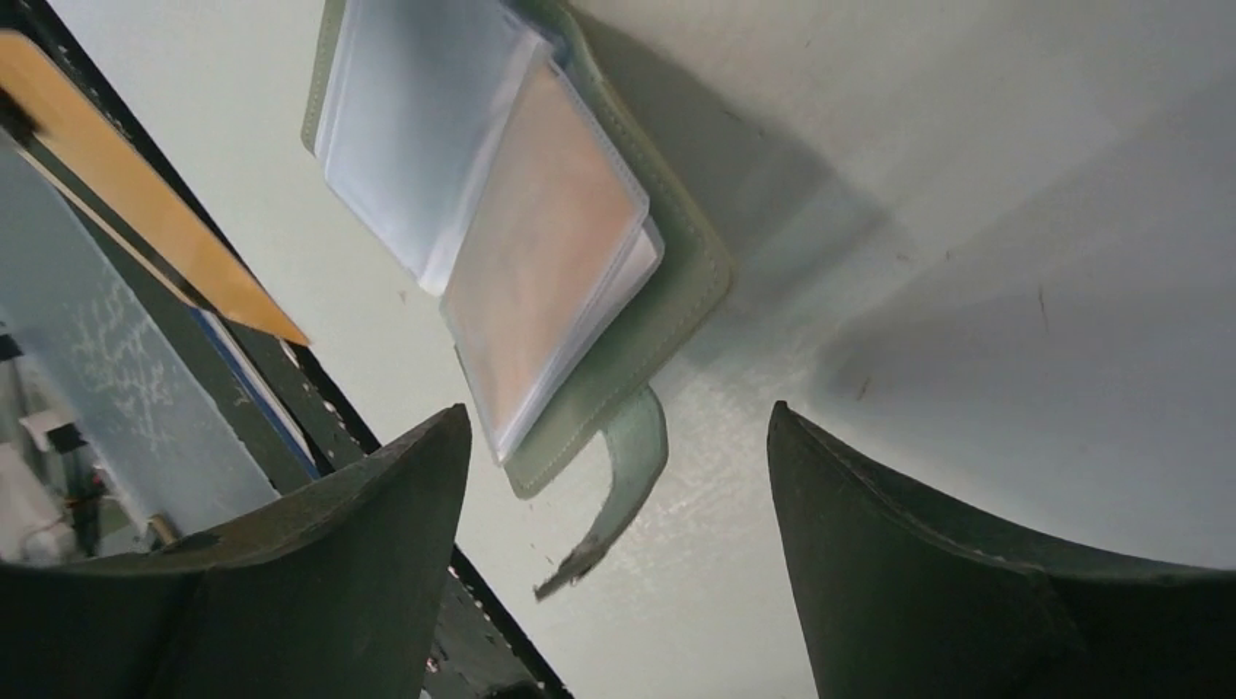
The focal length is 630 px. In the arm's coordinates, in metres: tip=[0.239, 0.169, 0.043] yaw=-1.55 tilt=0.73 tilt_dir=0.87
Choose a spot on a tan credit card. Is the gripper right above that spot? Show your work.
Tan credit card: pixel (83, 156)
Going straight down, the gripper lands at: (618, 419)
Offset right in the image: about -0.101 m
Offset up in the image: about 0.059 m
Image right, in the arm's axes = (cos(yaw), sin(yaw)) = (cos(-1.55), sin(-1.55)) = (0.021, -1.000)
Image up, in the arm's axes = (-sin(yaw), cos(yaw)) = (1.000, 0.021)
Move = offset right * image right + offset up * image up = -0.101 * (0.021, -1.000) + 0.059 * (1.000, 0.021) = (0.057, 0.102) m
New position = tip + move = (0.239, 0.169) + (0.057, 0.102) = (0.296, 0.271) m
Distance to move = sqrt(0.057^2 + 0.102^2) = 0.117 m
Lined up (within 0.02 m)? 0.117 >= 0.02, so no
